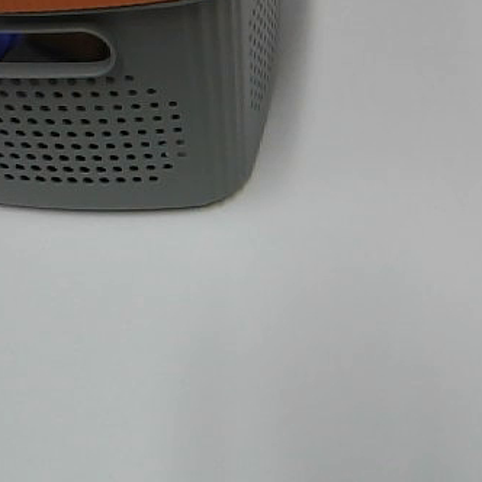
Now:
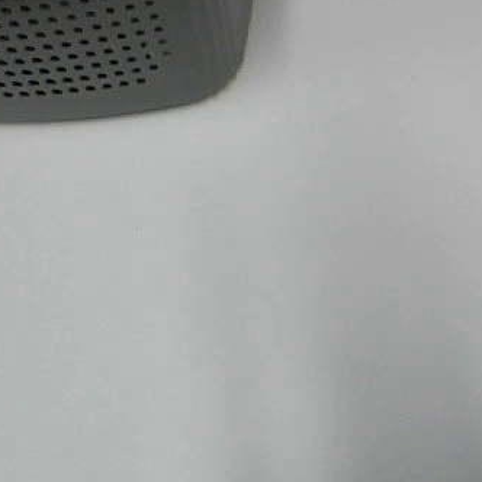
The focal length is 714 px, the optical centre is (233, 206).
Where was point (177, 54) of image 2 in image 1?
[192, 156]
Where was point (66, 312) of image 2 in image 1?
[46, 396]
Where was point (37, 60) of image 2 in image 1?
[58, 146]
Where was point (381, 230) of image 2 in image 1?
[373, 345]
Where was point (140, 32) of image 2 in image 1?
[160, 131]
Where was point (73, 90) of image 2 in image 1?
[87, 180]
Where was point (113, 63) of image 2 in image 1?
[130, 157]
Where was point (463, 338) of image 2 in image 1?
[451, 464]
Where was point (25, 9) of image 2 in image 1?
[57, 95]
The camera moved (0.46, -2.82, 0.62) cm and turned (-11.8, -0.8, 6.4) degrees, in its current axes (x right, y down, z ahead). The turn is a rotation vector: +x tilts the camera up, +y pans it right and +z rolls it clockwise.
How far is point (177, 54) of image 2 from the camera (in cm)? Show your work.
Same point in image 1: (192, 156)
Lens distortion: small
With the camera's turn undone = (192, 156) rotated by (11.8, 0.8, -6.4) degrees = (187, 9)
Parallax in y = 9 − 54 = -45 px
Pixels from centre = 9 − 206 = -197 px
Depth = (focal length × move down − pixels from centre × move ahead) / parallax = (714 × (-2.82) − (-197) × 0.62) / (-45) = (-2013.48 − (-122.14)) / (-45) = -1891.34 / (-45) = 42.0 cm
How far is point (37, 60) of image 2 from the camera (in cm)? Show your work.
Same point in image 1: (58, 146)
Lens distortion: small
With the camera's turn undone = (58, 146) rotated by (11.8, 0.8, -6.4) degrees = (48, 14)
Parallax in y = 14 − 60 = -46 px
Pixels from centre = 14 − 206 = -192 px
Depth = (focal length × move down − pixels from centre × move ahead) / parallax = (714 × (-2.82) − (-192) × 0.62) / (-46) = (-2013.48 − (-119.04)) / (-46) = -1894.44 / (-46) = 41.2 cm
